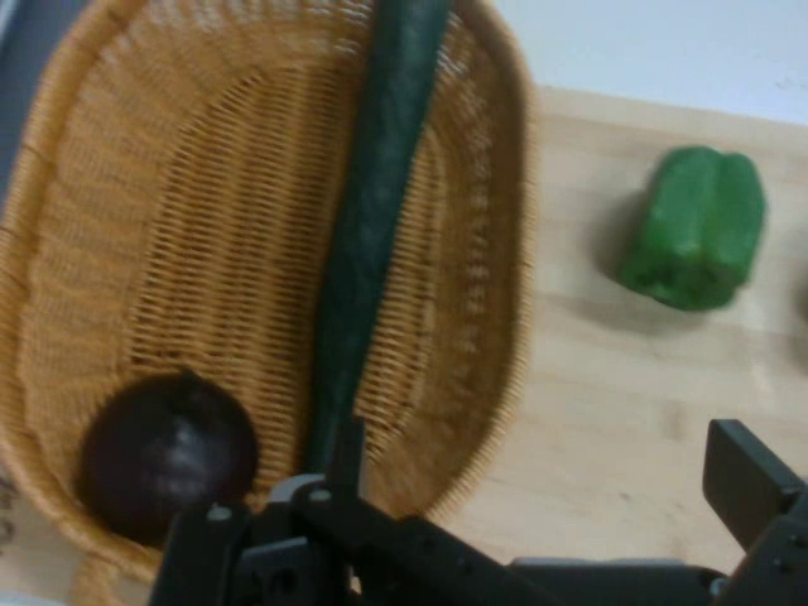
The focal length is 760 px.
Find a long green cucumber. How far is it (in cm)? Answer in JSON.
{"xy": [373, 215], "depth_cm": 38.2}
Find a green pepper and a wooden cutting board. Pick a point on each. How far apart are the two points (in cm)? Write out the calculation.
Green pepper: at (697, 227), depth: about 39.4 cm
Wooden cutting board: at (606, 418), depth: about 42.0 cm
Offset in the image plane: about 10.9 cm
Depth offset = 42.0 - 39.4 = 2.6 cm
Straight-line distance = sqrt(offset in the image plane^2 + depth offset^2) = sqrt(10.9^2 + 2.6^2) = 11.2 cm
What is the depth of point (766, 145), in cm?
47.8
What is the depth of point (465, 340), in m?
0.41
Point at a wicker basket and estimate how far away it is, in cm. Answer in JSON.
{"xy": [76, 190], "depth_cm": 42.2}
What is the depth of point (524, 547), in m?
0.40
